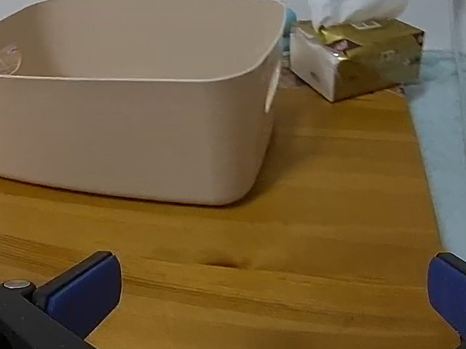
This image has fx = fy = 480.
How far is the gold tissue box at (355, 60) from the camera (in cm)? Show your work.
Physical size ≈ 8.3 cm
Endpoints: (355, 25), (356, 97)
Size in the image = sqrt((356 - 355)^2 + (97 - 25)^2) = 72 px
Depth = focal length * physical size / size in the image = 480 * 8.3 / 72 = 55.3 cm
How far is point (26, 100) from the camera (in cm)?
32.2
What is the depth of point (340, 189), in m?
0.403
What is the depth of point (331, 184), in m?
0.410
